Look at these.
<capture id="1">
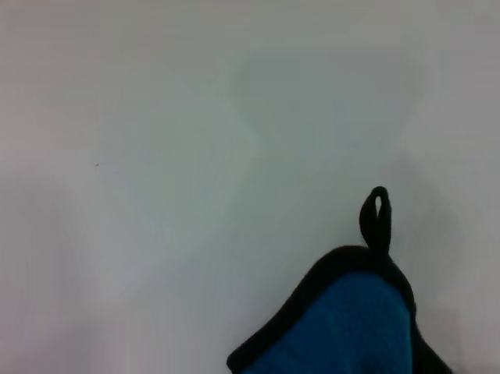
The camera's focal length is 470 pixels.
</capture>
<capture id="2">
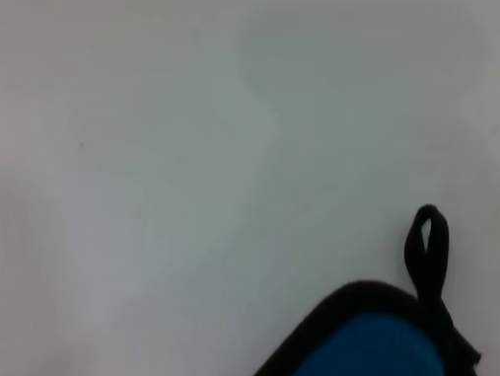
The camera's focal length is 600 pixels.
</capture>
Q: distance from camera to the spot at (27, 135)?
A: 23.9 centimeters.
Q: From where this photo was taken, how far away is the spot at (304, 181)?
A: 23.1 centimeters.
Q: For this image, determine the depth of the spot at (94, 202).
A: 23.1 centimeters.
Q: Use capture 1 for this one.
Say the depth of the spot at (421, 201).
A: 23.3 centimeters.
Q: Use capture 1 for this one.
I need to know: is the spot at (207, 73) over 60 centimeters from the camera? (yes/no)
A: No.
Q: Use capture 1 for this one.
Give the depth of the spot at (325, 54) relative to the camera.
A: 25.5 centimeters.
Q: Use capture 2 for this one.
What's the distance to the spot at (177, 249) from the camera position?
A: 22.5 centimeters.
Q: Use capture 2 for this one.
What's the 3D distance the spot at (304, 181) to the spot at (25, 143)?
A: 11.1 centimeters.
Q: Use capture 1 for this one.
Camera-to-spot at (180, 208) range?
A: 23.0 centimeters.
